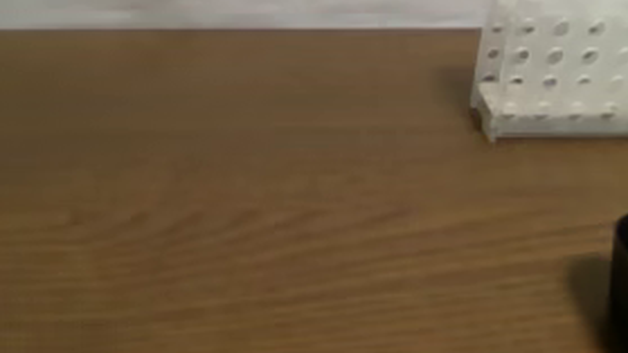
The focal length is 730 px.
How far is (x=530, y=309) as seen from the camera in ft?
1.206

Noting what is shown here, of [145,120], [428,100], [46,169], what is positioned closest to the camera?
[46,169]

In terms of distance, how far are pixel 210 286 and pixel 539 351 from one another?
15.7 centimetres

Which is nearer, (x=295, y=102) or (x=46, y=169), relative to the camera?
(x=46, y=169)

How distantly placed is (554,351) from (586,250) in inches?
3.22

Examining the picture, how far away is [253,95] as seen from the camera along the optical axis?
53.6cm

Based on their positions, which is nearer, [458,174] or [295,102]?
[458,174]

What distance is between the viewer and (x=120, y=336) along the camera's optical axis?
1.111 feet

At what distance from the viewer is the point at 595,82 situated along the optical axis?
47.9 centimetres

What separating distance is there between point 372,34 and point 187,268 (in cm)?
33.1

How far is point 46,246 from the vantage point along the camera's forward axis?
38.7 cm

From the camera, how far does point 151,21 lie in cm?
62.3

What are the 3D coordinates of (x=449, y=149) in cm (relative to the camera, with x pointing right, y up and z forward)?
(8.7, 1.8, 48.4)

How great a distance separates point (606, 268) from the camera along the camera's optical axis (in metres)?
0.394

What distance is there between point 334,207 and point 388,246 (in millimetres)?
42

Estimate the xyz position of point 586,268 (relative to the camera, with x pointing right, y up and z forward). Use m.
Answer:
(0.140, -0.047, 0.393)

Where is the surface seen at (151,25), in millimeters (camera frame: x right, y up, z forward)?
(-143, 133, 626)

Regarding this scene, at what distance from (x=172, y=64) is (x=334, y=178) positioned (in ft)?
0.654

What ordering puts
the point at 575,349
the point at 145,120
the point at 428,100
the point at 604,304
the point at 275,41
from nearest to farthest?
the point at 575,349
the point at 604,304
the point at 145,120
the point at 428,100
the point at 275,41

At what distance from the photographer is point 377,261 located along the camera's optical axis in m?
0.390

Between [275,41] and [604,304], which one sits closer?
[604,304]

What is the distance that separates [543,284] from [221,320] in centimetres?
16.3

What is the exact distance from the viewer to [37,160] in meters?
0.453
